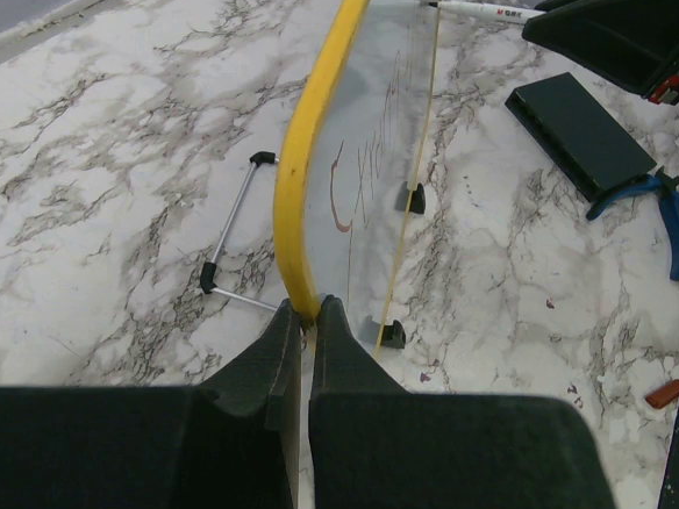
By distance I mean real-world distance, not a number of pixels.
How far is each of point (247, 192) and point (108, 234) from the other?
12.2 centimetres

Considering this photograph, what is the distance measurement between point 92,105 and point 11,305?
0.206m

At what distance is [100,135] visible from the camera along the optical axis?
41.5cm

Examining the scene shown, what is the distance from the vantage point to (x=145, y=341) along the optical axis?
339mm

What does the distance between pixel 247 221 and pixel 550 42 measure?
267 mm

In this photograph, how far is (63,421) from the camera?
33mm

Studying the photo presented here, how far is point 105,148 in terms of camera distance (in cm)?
41.0

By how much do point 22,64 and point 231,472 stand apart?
1.729 feet

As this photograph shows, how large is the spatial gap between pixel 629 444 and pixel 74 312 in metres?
0.460

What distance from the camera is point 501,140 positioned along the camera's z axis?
0.525 metres

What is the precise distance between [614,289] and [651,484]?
17.5cm

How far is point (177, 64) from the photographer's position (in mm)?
476

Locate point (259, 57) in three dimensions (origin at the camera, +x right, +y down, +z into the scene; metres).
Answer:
(-0.090, -0.221, 0.507)

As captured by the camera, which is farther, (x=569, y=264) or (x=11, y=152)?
(x=569, y=264)

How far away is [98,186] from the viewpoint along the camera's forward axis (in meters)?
0.390

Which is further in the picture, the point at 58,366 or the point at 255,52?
the point at 255,52

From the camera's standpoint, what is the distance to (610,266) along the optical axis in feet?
1.542

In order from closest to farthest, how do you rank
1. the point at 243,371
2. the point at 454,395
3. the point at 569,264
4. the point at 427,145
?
the point at 454,395, the point at 243,371, the point at 569,264, the point at 427,145

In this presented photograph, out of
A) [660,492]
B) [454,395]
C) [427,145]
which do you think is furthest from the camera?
[427,145]

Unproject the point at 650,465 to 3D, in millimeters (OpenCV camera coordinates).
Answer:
(258, 175, 377)

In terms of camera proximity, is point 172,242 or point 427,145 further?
point 427,145

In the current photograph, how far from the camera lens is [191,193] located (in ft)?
1.332

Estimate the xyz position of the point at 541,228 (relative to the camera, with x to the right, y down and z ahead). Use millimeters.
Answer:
(210, -27, 475)
